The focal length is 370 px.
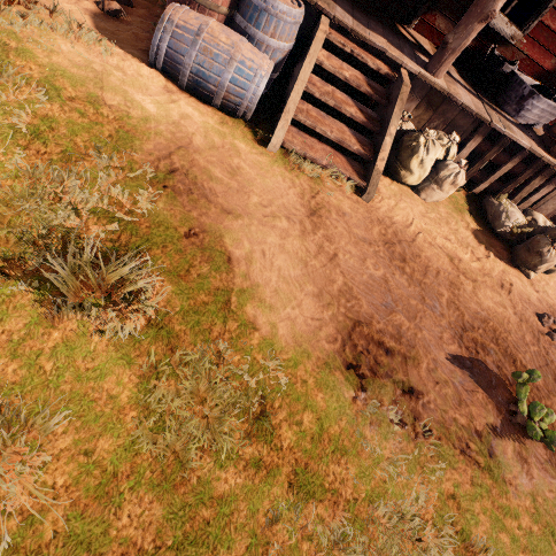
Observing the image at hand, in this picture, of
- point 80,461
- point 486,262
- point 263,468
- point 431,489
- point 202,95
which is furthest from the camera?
point 486,262

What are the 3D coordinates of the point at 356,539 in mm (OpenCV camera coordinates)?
(463, 1509, 2248)

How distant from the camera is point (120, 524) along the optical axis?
191 centimetres

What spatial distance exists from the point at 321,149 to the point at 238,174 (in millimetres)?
1191

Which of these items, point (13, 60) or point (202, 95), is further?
point (202, 95)

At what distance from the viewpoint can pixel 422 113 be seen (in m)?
4.84

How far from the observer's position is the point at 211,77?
10.5 feet

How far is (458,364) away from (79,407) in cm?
300

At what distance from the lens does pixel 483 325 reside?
3.85 m

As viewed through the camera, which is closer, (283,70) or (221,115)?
(221,115)

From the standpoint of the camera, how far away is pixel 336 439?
245 cm

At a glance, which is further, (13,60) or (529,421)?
(529,421)

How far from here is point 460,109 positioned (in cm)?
473

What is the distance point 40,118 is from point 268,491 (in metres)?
2.75

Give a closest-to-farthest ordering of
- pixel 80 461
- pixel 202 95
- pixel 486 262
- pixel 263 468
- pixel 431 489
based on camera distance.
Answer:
pixel 80 461 < pixel 263 468 < pixel 431 489 < pixel 202 95 < pixel 486 262

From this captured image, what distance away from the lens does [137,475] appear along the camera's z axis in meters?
1.98

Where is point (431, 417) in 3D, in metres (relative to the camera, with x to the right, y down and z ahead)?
(1.15, 1.03, 2.79)

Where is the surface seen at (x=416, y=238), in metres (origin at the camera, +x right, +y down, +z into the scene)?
(1.57, -0.46, 4.08)

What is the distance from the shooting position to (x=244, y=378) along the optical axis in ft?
7.74

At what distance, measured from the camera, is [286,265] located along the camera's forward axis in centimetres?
290

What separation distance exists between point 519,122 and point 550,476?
4900 millimetres

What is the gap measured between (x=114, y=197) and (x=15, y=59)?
1219mm

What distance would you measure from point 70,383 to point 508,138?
5.77 metres
